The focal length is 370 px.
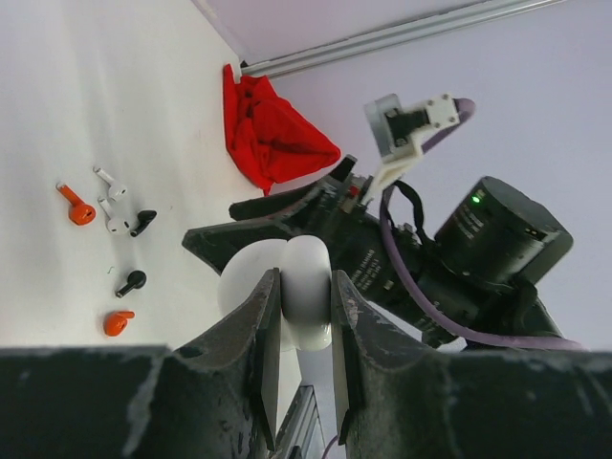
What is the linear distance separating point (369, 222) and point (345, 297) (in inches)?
6.30

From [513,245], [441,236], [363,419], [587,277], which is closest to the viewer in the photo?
[363,419]

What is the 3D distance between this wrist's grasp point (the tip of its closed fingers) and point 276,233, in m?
0.096

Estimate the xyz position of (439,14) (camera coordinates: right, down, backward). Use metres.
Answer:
(0.268, -0.450, -0.777)

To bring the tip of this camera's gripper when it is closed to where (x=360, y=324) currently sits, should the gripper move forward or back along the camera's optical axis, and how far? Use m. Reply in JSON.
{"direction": "back", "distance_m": 0.058}

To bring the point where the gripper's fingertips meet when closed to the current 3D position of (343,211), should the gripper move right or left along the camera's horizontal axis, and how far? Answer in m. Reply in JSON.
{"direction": "right", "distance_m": 0.023}

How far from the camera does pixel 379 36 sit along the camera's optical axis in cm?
79.3

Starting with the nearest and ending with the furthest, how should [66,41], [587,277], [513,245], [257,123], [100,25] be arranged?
[513,245] → [66,41] → [100,25] → [257,123] → [587,277]

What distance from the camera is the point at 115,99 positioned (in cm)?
34.5

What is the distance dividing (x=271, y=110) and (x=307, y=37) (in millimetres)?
220

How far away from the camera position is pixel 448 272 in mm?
263

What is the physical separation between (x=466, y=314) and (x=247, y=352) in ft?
0.731

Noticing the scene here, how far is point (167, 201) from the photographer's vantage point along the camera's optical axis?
15.87 inches

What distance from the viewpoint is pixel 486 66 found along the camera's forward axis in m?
0.779

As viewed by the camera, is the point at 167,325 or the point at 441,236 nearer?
the point at 441,236

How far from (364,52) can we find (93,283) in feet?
2.432

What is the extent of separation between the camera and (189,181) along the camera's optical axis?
46.4cm

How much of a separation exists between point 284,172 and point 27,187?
50.7 centimetres

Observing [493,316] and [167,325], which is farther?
[167,325]

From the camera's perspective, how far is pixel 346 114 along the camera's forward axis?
0.826m

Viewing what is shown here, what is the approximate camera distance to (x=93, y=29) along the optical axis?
0.333m

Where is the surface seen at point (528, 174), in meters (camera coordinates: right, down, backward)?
(0.452, -0.113, -0.772)

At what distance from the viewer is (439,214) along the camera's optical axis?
801 mm

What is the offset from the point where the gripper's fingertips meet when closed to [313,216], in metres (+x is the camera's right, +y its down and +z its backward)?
(0.003, -0.027, -0.079)

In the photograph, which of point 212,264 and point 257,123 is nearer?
point 212,264

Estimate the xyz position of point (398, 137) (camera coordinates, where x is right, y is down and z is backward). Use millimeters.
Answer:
(54, -57, -234)

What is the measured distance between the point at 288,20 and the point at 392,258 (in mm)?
618
